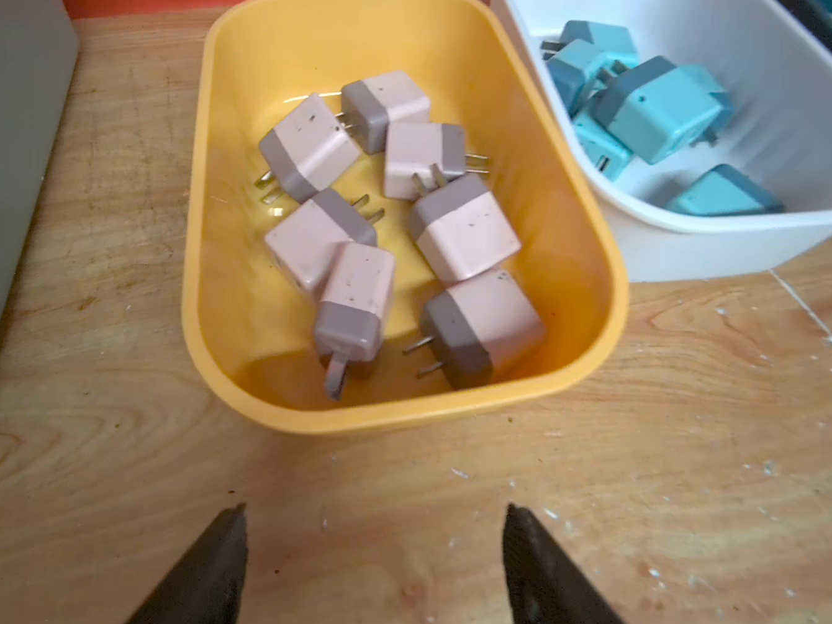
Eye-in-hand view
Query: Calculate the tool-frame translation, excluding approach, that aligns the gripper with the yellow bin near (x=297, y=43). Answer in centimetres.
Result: 4.5 centimetres left; 10.0 centimetres up
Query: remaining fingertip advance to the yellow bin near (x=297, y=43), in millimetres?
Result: 243 millimetres
